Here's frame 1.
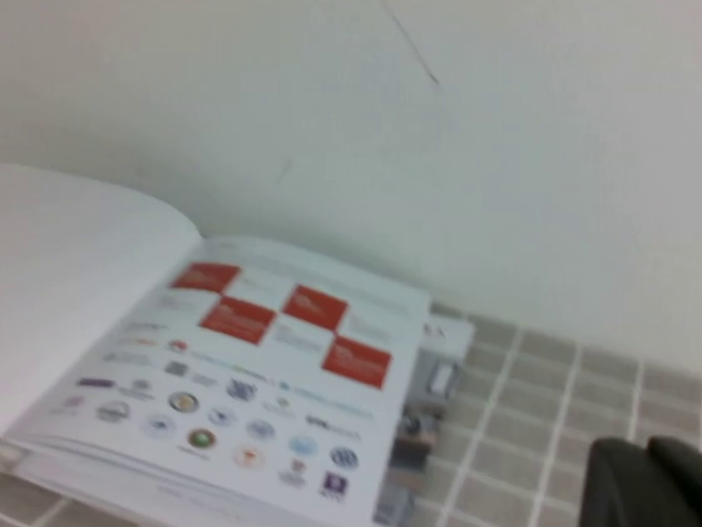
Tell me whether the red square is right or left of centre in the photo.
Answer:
Left.
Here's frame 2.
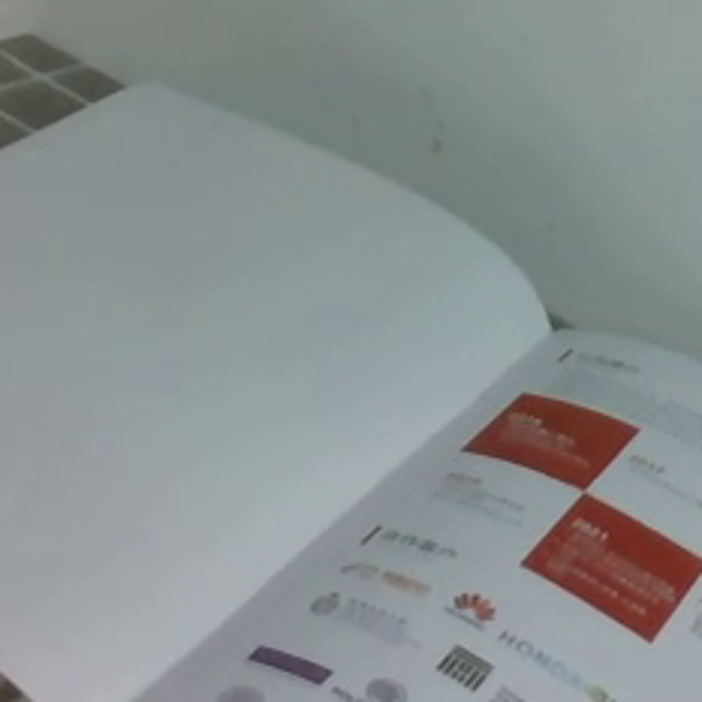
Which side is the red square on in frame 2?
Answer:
Right.
